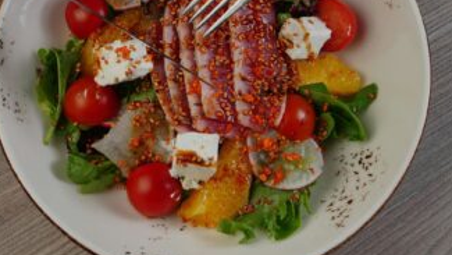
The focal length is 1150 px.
What's the straight distance from point x=143, y=20 over to the cherry tomato @ x=153, y=190? No need to be exact. 11 centimetres
I want to know how far the feta cheese cube @ x=121, y=62 is from the camera. No need to be exact. 67 centimetres
How far into the scene is the white bowl @ x=344, y=160, counting from the camera? No need to be exact. 67 centimetres
Guess how far the orange segment @ x=220, y=188 is from the lens. No need to be exact. 65 centimetres
What depth does the camera see the cherry tomato @ x=153, y=190 at? No need to be exact. 65 centimetres
Checking: how far is point x=96, y=62 from my camera right now? No need to be exact. 68 centimetres
What distance is there between the feta cheese cube @ x=121, y=62 and point x=280, y=131? No need to be exact. 10 centimetres
